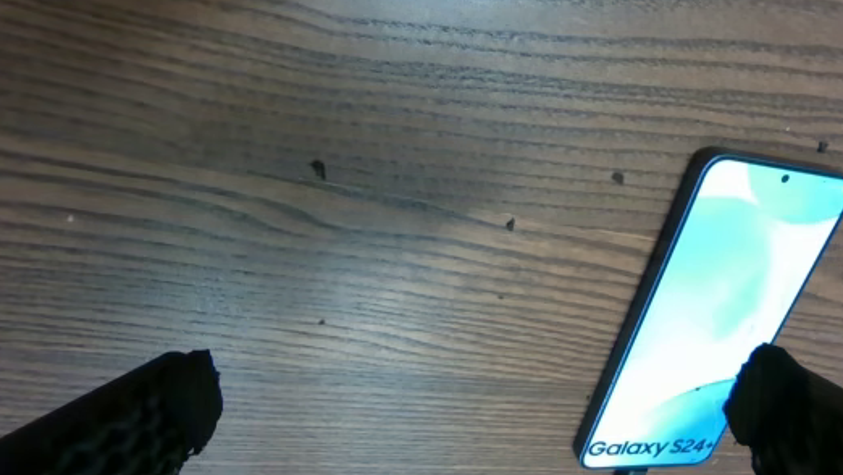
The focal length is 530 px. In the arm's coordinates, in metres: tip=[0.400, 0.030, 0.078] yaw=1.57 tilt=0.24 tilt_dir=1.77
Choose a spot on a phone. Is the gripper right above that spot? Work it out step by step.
Phone: pixel (761, 204)
Going straight down, the gripper lands at: (390, 197)
Error right in the picture: about 0.141 m
Error up in the picture: about -0.012 m
Picture right, in the arm's axes = (cos(yaw), sin(yaw)) = (cos(1.57), sin(1.57)) = (0.001, 1.000)
Picture up, in the arm's axes = (-sin(yaw), cos(yaw)) = (-1.000, 0.001)
Move = error right * picture right + error up * picture up = 0.141 * (0.001, 1.000) + (-0.012) * (-1.000, 0.001) = (0.012, 0.141) m
Goal = tip + move = (0.400, 0.030) + (0.012, 0.141) = (0.412, 0.171) m
Distance to move = sqrt(0.012^2 + 0.141^2) = 0.142 m
Lined up (within 0.02 m)? 0.142 >= 0.02, so no
